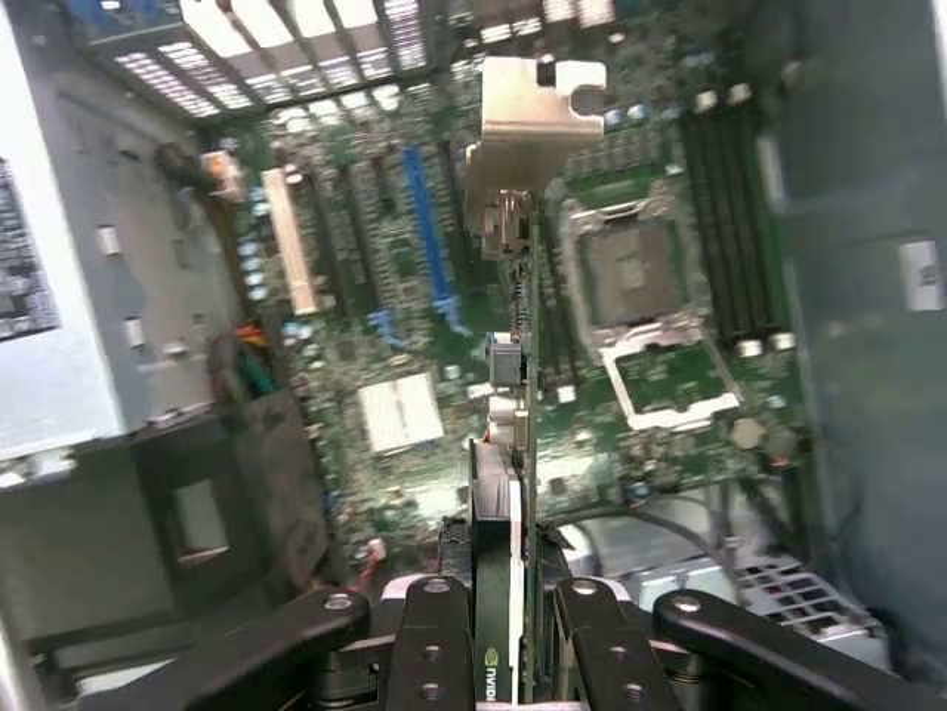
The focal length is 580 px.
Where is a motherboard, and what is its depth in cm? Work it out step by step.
Location: (669, 378)
Edges: (284, 350), (766, 211)
Size in the image = sqrt((766 - 284)^2 + (350 - 211)^2) = 502 px
Physical size: about 30.8 cm
Distance from the camera = focal length * physical size / size in the image = 580 * 30.8 / 502 = 35.6 cm
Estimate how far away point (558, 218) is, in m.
0.354
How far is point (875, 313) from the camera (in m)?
0.287
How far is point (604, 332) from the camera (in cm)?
35.9
